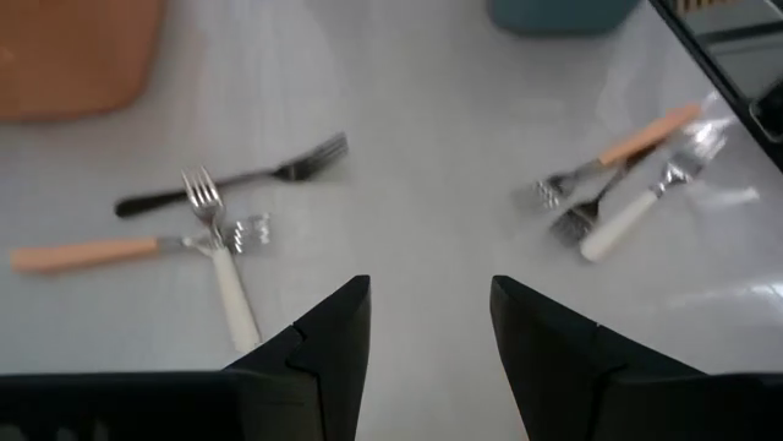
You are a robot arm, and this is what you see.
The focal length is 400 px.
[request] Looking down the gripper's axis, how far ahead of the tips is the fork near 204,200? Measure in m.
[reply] About 0.235 metres.
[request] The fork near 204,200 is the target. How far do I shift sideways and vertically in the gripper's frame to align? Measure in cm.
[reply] The gripper should go 17.8 centimetres to the left and 4.3 centimetres down.
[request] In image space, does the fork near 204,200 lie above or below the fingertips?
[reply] The fork near 204,200 appears above the fingertips in the frame.
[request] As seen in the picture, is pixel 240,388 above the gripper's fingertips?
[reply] No.
